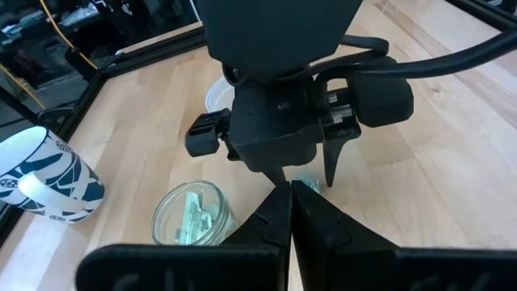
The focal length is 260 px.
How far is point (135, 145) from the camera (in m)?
0.406
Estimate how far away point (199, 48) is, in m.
0.590
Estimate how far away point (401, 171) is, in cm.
24.9
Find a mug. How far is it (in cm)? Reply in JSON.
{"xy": [51, 185], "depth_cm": 27.8}
